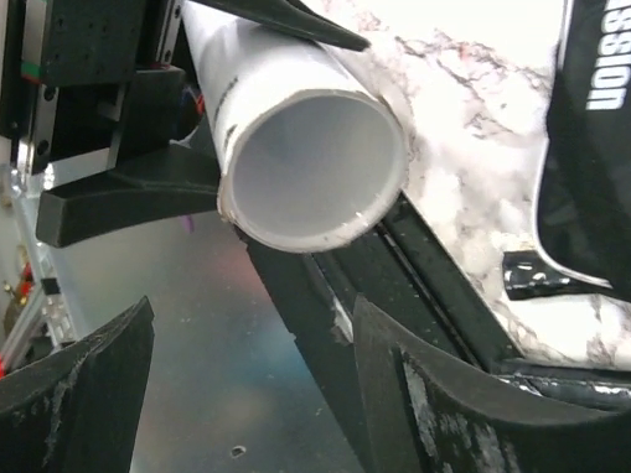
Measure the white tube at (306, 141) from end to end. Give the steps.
Actual span: about 8.7 cm
Opposite edges: (286, 36), (327, 249)
Apparent span = sqrt((327 - 286)^2 + (249 - 36)^2) = 217 px
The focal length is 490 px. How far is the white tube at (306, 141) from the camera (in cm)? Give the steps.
Distance = focal length * actual span / apparent span = 490 * 8.7 / 217 = 19.6 cm
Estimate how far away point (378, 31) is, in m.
0.37
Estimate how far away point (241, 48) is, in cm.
19.9
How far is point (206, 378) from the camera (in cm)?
51.3
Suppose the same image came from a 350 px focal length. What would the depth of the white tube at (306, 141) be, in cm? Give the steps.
Distance = focal length * actual span / apparent span = 350 * 8.7 / 217 = 14.0 cm
